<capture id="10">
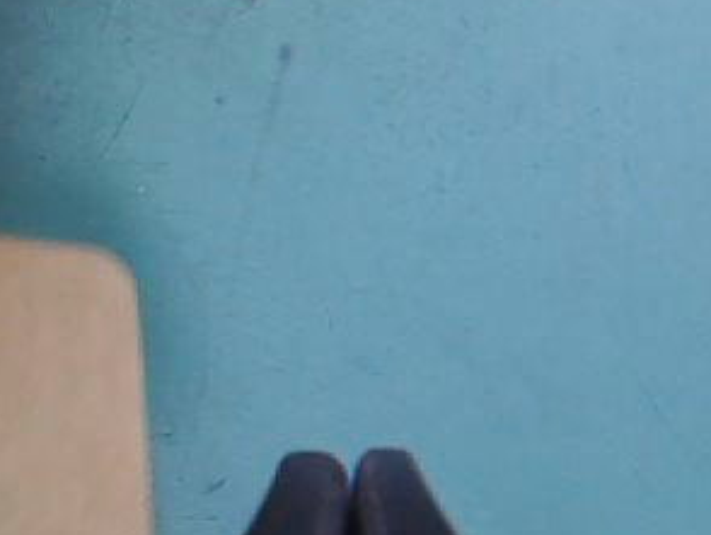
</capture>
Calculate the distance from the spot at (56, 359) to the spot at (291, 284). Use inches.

about 3 inches

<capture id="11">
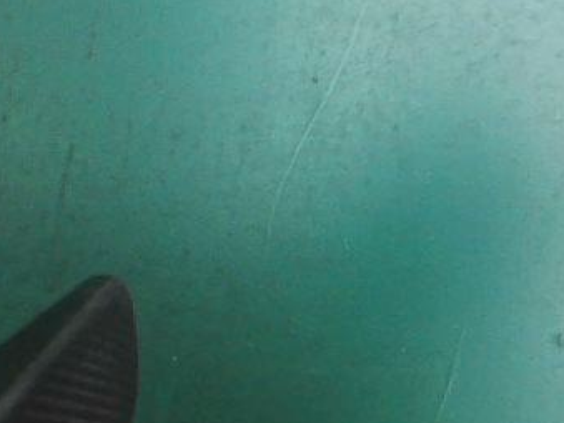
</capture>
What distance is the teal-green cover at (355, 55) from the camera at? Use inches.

about 11 inches

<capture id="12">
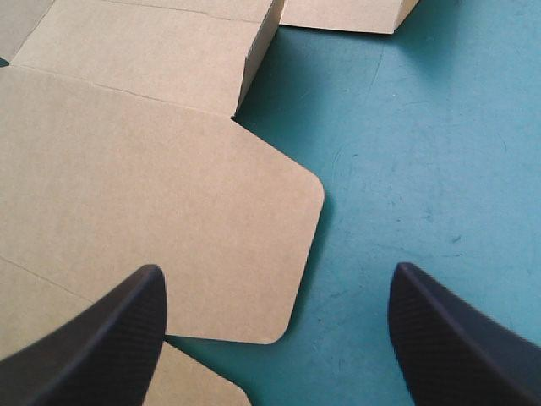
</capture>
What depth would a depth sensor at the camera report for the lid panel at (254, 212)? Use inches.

about 13 inches

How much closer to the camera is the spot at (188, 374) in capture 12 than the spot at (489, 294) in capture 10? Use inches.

5 inches

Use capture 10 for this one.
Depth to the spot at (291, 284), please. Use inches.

about 17 inches

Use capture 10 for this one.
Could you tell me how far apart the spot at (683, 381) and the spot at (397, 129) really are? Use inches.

about 6 inches

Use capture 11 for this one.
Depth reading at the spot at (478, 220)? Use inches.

about 11 inches

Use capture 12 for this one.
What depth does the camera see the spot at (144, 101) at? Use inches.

about 16 inches

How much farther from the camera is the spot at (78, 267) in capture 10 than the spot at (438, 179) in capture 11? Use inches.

6 inches

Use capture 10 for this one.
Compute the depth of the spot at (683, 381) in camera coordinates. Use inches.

about 17 inches

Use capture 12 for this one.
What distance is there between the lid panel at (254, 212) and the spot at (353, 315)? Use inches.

about 4 inches

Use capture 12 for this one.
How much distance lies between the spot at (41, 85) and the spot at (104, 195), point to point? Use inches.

about 6 inches

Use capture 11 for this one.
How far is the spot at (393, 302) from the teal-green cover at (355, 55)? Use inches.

about 3 inches

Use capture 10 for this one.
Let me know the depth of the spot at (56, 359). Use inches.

about 16 inches

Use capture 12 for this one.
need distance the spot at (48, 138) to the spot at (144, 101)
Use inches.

about 4 inches

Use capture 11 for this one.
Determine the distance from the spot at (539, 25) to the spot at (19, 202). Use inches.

about 7 inches

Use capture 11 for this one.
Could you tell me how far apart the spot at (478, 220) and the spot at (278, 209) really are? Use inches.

about 3 inches

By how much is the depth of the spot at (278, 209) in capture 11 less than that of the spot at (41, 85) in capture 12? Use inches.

6 inches

